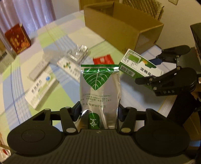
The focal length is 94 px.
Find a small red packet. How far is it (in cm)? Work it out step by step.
Location: (103, 60)
Endpoints: (92, 59), (112, 59)
Size in the image = 112 - 92 = 20 px
Actual size ≈ 6.8 cm
Depth = focal length · actual size / size in the image = 94 · 6.8 / 20 = 32.0 cm
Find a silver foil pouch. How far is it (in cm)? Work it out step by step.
Location: (100, 91)
Endpoints: (80, 96), (120, 97)
Size in the image = √((120 - 80)² + (97 - 96)²) = 40 px
Actual size ≈ 6.1 cm
Depth = focal length · actual size / size in the image = 94 · 6.1 / 40 = 14.3 cm
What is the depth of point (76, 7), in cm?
61.4
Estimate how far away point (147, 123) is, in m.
0.065
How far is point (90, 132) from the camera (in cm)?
6.0
